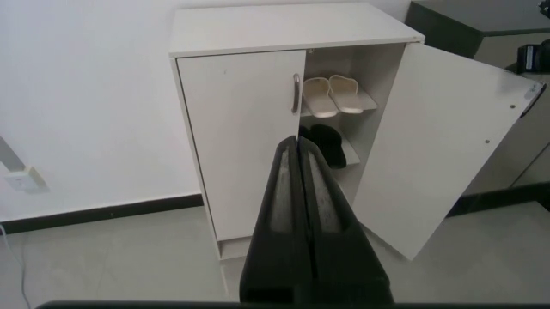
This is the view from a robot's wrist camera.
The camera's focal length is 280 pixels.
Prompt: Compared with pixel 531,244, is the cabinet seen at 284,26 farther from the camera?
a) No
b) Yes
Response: a

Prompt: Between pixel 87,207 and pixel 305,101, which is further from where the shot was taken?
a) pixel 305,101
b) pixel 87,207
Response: b

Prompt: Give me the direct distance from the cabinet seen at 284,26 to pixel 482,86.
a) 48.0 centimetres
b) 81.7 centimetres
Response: a

